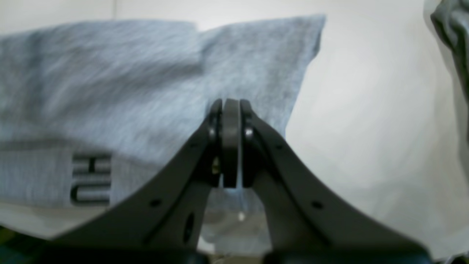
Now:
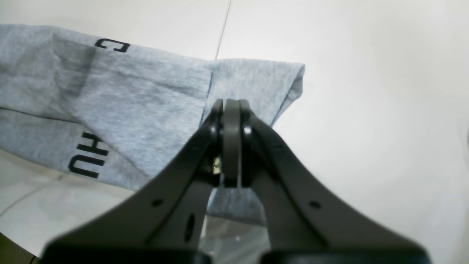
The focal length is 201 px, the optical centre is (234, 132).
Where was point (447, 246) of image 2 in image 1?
[411, 140]
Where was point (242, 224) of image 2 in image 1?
hidden
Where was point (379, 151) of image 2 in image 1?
[333, 44]
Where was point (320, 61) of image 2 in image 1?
out of view
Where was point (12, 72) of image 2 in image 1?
out of view
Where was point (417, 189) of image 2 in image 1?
[378, 82]
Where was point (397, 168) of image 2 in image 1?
[354, 60]
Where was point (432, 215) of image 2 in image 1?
[395, 108]
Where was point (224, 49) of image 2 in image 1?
out of view
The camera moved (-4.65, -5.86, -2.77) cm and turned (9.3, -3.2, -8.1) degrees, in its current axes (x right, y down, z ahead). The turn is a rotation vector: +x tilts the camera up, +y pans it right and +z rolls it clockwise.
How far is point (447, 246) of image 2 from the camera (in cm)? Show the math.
Match in image 1: (411, 140)
Lens distortion: too large to triangulate
Estimated depth ≈ 21.1 cm
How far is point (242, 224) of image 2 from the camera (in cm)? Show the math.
Match in image 1: hidden, so can't triangulate
Estimated depth ≈ 21.9 cm
